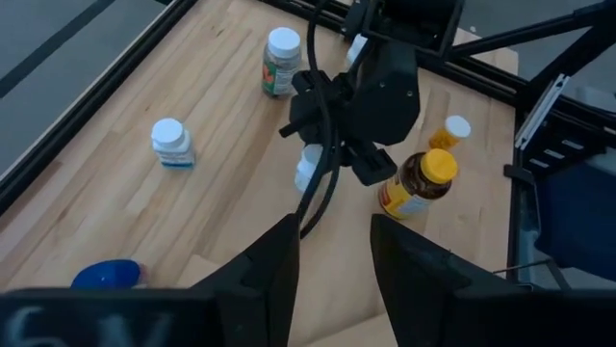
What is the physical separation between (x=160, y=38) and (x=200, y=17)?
3.86 inches

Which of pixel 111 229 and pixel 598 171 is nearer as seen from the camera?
pixel 111 229

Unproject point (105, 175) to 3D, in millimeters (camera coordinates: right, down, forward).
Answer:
(-305, -1, 461)

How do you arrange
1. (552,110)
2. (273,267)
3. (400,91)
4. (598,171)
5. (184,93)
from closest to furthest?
1. (273,267)
2. (400,91)
3. (184,93)
4. (552,110)
5. (598,171)

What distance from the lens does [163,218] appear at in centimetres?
45.0

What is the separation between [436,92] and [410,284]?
2.188 ft

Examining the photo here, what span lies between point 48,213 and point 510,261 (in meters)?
0.710

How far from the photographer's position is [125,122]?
1.650 feet

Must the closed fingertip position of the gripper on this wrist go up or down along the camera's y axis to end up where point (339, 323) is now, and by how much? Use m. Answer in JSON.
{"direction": "down", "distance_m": 0.186}

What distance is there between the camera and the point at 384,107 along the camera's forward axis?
0.265m

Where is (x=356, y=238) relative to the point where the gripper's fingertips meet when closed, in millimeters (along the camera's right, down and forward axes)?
(63, 78, 380)

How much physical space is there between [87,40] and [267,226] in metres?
1.771

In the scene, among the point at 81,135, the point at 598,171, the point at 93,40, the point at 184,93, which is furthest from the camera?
the point at 93,40

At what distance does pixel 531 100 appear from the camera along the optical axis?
652 mm

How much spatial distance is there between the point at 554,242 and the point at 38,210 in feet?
4.016

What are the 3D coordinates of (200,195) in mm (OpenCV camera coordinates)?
(-167, 29, 475)

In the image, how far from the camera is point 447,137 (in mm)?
549

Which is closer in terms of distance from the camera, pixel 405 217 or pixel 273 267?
pixel 273 267

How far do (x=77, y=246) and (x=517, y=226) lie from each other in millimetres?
695

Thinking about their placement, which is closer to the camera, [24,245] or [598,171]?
[24,245]

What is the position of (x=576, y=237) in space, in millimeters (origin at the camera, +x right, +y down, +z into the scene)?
(782, 180, 906)

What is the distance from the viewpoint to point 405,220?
518 millimetres

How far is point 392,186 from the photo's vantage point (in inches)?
18.76

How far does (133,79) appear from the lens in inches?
21.30

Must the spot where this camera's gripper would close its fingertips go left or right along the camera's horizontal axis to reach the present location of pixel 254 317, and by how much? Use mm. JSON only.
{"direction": "left", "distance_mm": 19}

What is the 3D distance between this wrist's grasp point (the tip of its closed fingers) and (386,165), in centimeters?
27.0

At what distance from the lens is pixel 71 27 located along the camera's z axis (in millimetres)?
1627
